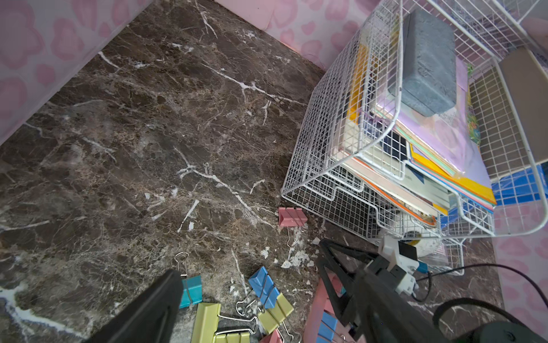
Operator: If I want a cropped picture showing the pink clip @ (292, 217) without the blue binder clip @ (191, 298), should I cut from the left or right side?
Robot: left
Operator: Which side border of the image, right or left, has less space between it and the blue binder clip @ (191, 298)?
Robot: left
